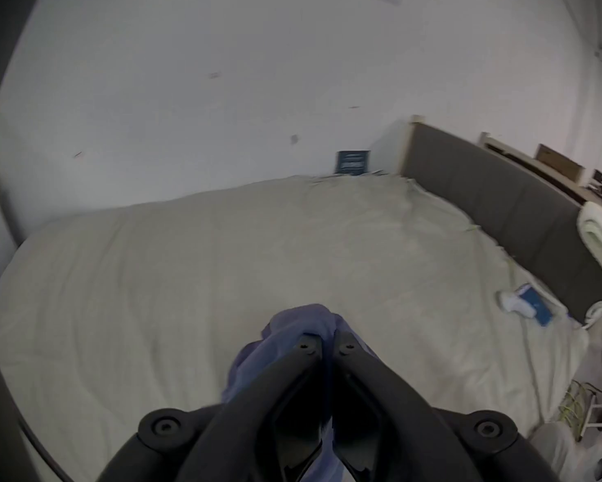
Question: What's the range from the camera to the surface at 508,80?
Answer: 97.2 centimeters.

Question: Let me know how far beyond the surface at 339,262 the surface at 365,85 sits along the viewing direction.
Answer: 27.8 centimeters.

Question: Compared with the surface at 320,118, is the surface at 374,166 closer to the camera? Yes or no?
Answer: No.

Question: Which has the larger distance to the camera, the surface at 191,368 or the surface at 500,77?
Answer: The surface at 500,77.

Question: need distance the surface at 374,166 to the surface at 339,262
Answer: 78.2 centimeters.

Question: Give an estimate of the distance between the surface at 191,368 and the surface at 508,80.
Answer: 237.3 centimeters.

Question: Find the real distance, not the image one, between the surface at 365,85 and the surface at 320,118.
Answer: 27.3 centimeters.

